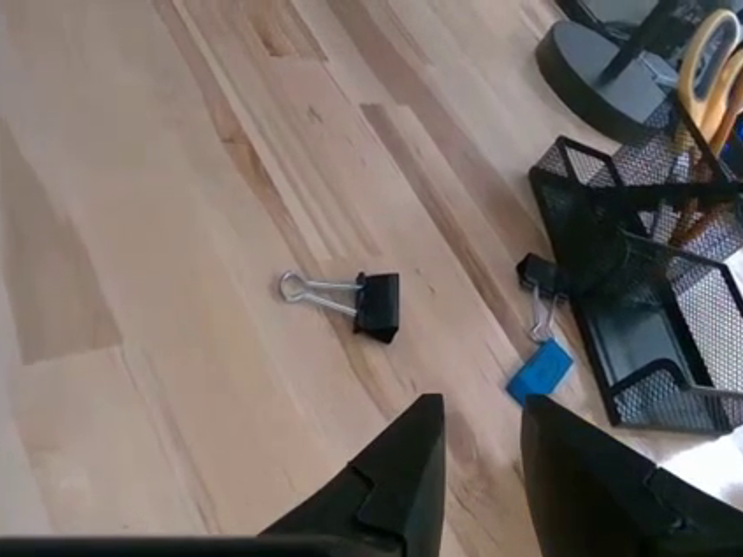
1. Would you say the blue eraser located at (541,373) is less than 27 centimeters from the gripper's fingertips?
Yes
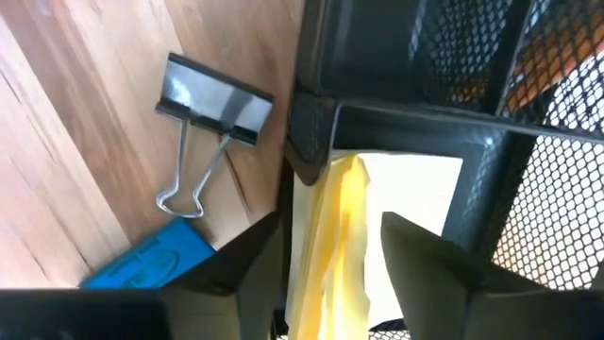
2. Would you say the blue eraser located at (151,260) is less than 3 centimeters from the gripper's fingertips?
No
